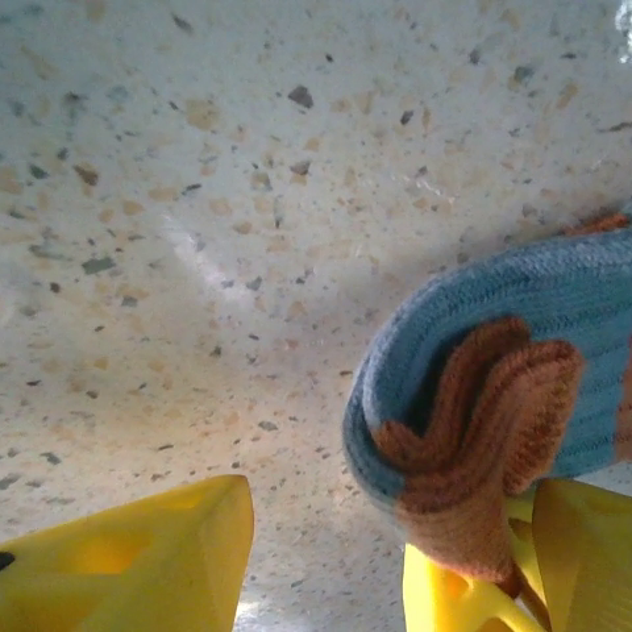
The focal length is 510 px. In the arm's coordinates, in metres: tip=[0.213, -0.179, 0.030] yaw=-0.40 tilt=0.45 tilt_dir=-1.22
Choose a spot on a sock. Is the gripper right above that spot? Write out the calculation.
Sock: at (578, 352)
Going straight down, the gripper lands at: (359, 408)
Offset right in the picture ~ 0.039 m
Offset up in the picture ~ 0.019 m
Picture right, in the arm's axes = (cos(yaw), sin(yaw)) = (cos(-0.40), sin(-0.40)) = (0.921, -0.389)
Picture up, in the arm's axes = (-sin(yaw), cos(yaw)) = (0.389, 0.921)
Move = offset right * picture right + offset up * picture up = 0.039 * (0.921, -0.389) + 0.019 * (0.389, 0.921) = (0.043, 0.002) m
New position = tip + move = (0.213, -0.179) + (0.043, 0.002) = (0.256, -0.177) m
Length of the move = sqrt(0.043**2 + 0.002**2) = 0.043 m
Lined up (within 0.02 m)? 0.043 >= 0.02, so no
